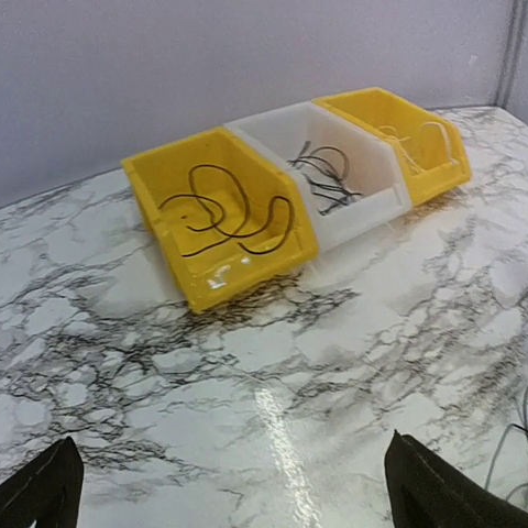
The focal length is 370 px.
Give the straight-line distance between the white bin at x=361, y=220 and the tool tip.
I estimate 0.281 m.
Say whether the arm needs to shift left or right to align with the yellow bin at x=250, y=275.
Pretty sure it's right.
Question for the scene: gripper goes 0.09 m ahead in its facing direction — is the yellow bin at x=250, y=275 still beyond it? (yes/no)
Yes.
